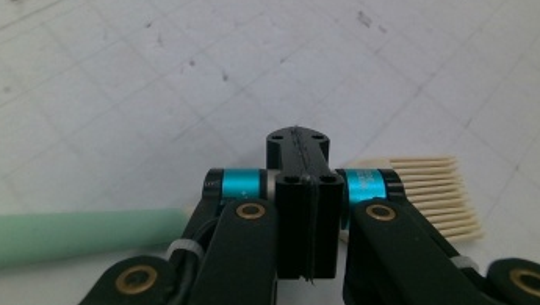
The small brush at (420, 191) is at a depth of 4.3 inches.
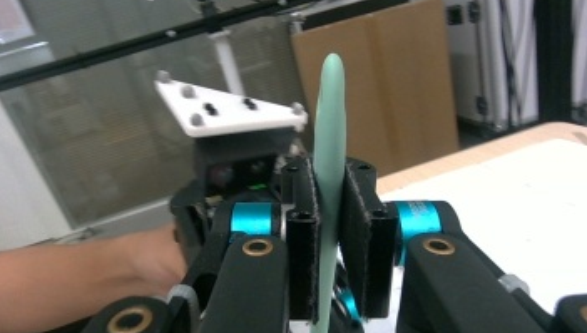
The green handle at (328, 107) is at a depth of 3.7 inches.
